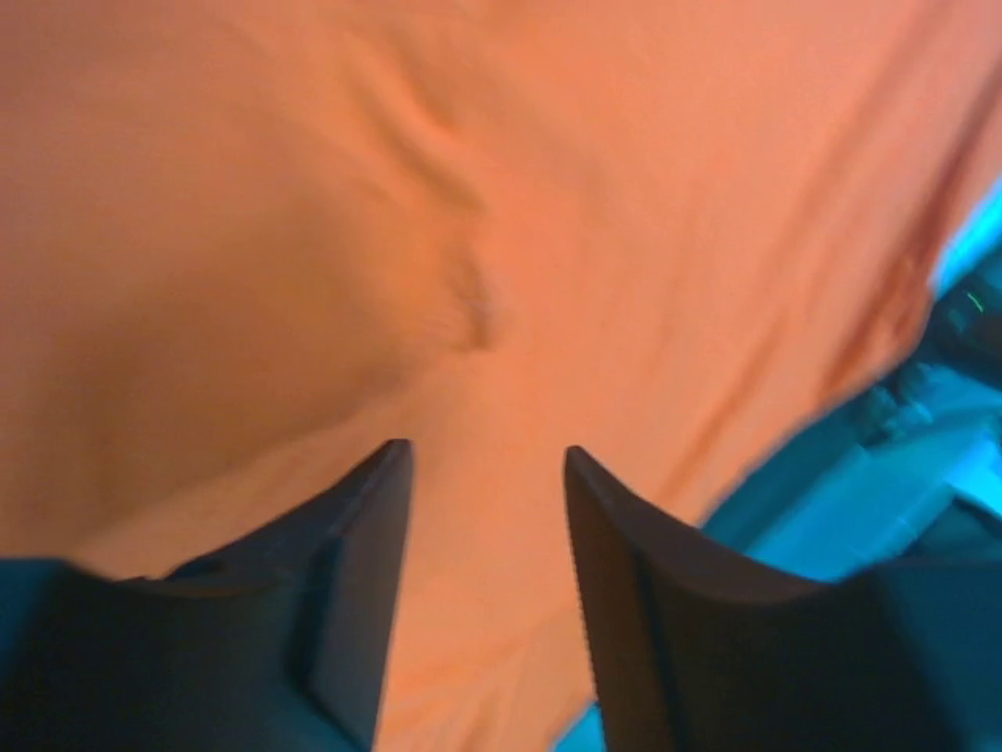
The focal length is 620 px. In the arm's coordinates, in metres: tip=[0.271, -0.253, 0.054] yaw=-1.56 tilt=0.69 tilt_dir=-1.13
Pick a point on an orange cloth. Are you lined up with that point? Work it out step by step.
Orange cloth: at (498, 234)
Going straight down, the gripper lands at: (408, 388)
Error right in the picture: about 0.030 m
Error up in the picture: about 0.039 m
Picture right, in the arm's axes = (cos(yaw), sin(yaw)) = (cos(-1.56), sin(-1.56)) = (0.011, -1.000)
Picture up, in the arm's axes = (-sin(yaw), cos(yaw)) = (1.000, 0.011)
Move = error right * picture right + error up * picture up = 0.030 * (0.011, -1.000) + 0.039 * (1.000, 0.011) = (0.039, -0.030) m
Target = tip + move = (0.271, -0.253) + (0.039, -0.030) = (0.310, -0.283) m
Length of the move = sqrt(0.039^2 + (-0.030)^2) = 0.049 m
Lined up (within 0.02 m)? 0.049 >= 0.02, so no
